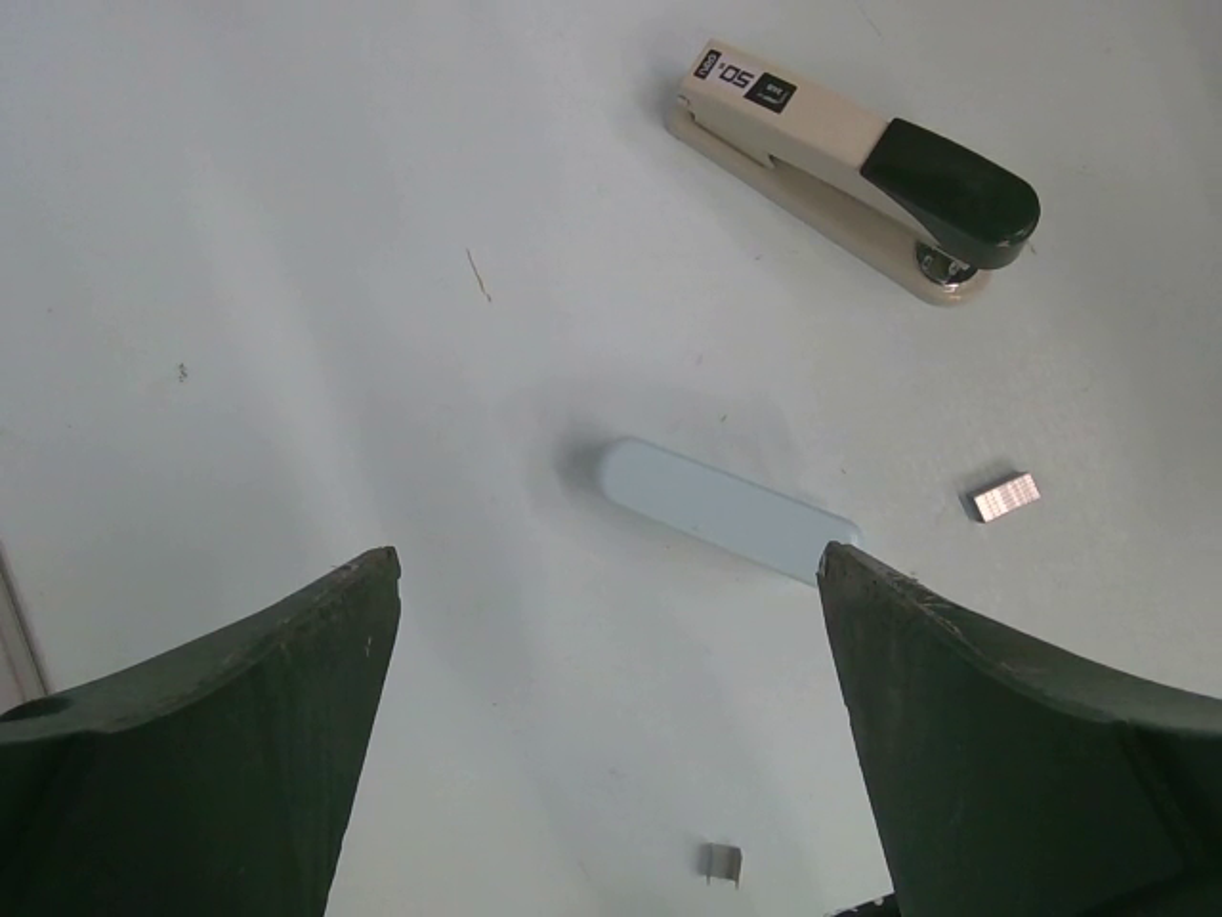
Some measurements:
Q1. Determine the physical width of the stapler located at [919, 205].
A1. About 51 millimeters.

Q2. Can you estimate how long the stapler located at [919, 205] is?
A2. About 144 millimeters.

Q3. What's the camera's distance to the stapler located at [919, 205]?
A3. About 267 millimeters.

